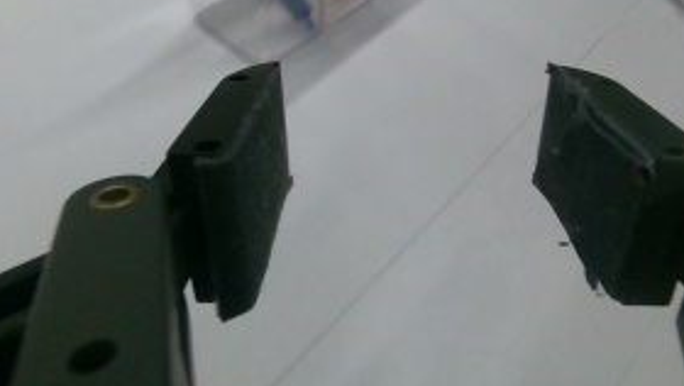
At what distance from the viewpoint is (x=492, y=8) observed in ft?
0.994

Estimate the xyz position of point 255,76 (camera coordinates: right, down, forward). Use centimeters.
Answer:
(-1.7, -2.3, 10.6)

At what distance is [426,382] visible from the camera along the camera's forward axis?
18.8 cm

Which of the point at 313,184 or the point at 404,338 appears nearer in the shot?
the point at 404,338

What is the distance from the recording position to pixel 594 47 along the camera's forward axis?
0.289 meters

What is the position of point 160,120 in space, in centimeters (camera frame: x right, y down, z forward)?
(-8.3, -3.3, 24.8)

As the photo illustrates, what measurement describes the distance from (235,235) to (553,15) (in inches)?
11.16

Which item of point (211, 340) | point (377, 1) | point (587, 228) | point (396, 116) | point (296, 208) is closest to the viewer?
point (587, 228)

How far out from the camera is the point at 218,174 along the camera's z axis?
3.20 inches

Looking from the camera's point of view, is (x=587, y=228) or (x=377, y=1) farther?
(x=377, y=1)

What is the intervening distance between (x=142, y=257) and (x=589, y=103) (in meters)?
0.078

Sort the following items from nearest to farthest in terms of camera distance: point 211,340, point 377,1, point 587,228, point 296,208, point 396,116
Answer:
point 587,228 < point 211,340 < point 296,208 < point 396,116 < point 377,1

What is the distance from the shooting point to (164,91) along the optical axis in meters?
0.258

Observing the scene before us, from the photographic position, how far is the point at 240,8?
0.812 ft

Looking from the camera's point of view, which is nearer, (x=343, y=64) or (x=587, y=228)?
(x=587, y=228)

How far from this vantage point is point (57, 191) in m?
0.225

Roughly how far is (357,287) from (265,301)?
35mm

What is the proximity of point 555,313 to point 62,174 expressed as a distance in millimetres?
209

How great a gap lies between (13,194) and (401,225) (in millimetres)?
158

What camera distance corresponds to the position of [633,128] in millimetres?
83

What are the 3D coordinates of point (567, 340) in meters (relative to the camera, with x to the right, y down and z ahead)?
(0.085, 0.055, 0.197)

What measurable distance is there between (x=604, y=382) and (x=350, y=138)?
0.468ft

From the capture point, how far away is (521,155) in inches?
9.61
